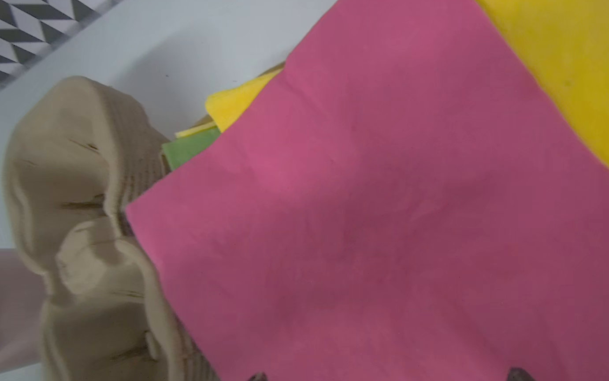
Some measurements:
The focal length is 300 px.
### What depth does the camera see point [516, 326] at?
The camera is 9 centimetres from point [516, 326].

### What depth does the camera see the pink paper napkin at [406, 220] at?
The camera is 12 centimetres from the pink paper napkin at [406, 220].

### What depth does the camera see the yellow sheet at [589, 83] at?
The camera is 10 centimetres from the yellow sheet at [589, 83].

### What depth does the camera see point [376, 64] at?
The camera is 13 centimetres from point [376, 64].

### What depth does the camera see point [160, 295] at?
The camera is 17 centimetres from point [160, 295].

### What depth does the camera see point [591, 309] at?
The camera is 8 centimetres from point [591, 309].

